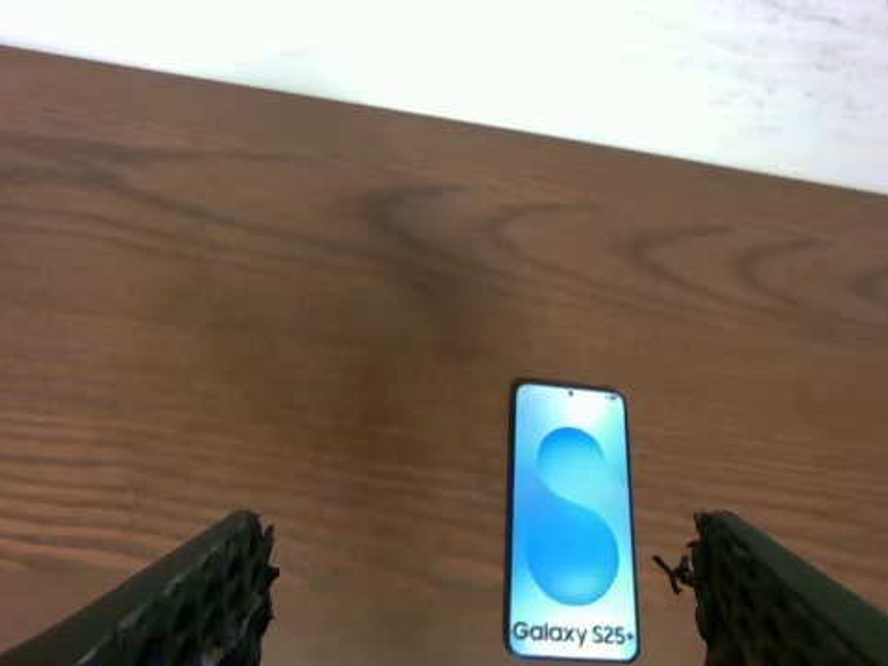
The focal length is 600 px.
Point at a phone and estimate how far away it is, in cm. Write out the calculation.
Location: (572, 539)
Edges: (509, 520), (631, 520)
Span in pixels = 631 − 509 = 122 px
True span ≈ 7.4 cm
Distance = focal length × true span / span in pixels = 600 × 7.4 / 122 = 36.4 cm
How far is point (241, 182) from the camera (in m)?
0.418
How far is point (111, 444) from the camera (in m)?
0.329
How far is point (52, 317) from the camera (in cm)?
35.3
